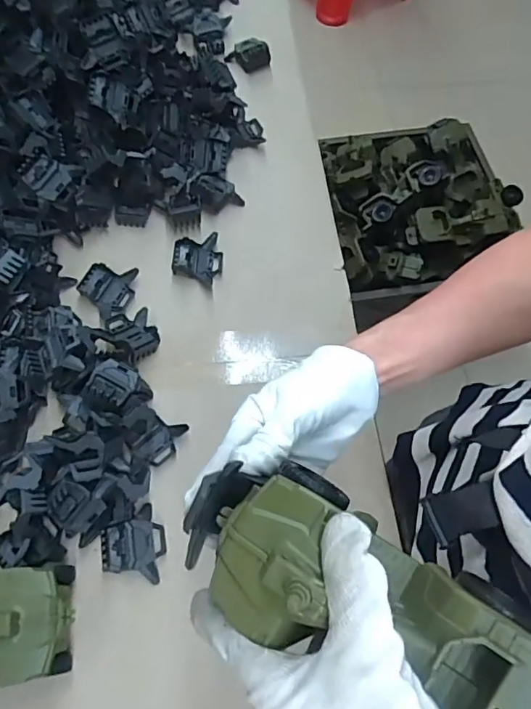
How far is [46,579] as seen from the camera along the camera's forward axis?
410 mm

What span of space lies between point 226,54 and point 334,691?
786 mm

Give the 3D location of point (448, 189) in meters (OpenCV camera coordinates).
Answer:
(0.372, -0.334, 1.068)

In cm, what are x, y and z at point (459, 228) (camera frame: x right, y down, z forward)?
(37.3, -24.2, 101.2)

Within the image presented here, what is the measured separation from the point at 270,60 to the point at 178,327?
428 mm

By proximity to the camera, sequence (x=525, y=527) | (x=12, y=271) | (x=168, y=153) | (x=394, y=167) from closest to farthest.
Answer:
(x=525, y=527) → (x=12, y=271) → (x=168, y=153) → (x=394, y=167)

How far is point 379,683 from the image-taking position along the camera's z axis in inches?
8.76

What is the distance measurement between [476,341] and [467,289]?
0.037m

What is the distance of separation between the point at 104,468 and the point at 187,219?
1.001ft

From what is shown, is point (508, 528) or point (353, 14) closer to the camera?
point (508, 528)

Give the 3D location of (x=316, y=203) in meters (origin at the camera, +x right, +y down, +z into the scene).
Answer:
(0.064, -0.191, 0.663)

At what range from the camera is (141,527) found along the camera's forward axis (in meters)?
0.474

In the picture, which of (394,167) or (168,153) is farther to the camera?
(394,167)

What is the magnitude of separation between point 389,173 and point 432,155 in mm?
138

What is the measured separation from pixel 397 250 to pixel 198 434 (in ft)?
2.173

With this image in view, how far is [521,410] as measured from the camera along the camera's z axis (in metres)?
0.372

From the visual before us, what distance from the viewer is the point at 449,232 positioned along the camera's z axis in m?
1.005

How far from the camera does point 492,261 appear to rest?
36.6cm

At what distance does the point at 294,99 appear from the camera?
747 millimetres

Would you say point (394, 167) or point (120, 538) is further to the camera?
point (394, 167)

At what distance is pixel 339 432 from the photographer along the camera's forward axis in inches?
14.10

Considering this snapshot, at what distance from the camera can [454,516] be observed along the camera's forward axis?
0.307m

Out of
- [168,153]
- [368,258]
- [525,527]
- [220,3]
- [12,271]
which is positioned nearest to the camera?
[525,527]
